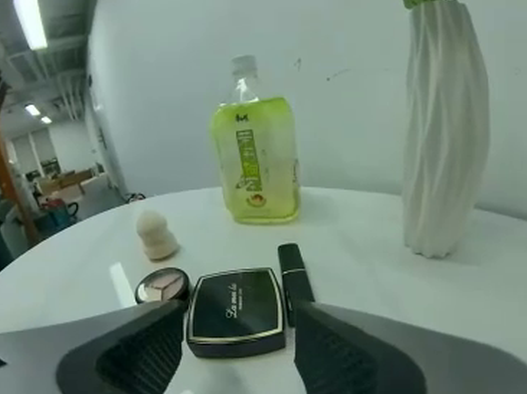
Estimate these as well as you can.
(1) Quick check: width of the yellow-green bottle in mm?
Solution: approximately 92 millimeters
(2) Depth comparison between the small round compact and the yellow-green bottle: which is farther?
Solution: the yellow-green bottle
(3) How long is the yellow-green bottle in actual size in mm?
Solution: approximately 202 millimeters
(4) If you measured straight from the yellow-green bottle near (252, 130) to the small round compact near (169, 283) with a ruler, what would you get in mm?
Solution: approximately 175 millimeters
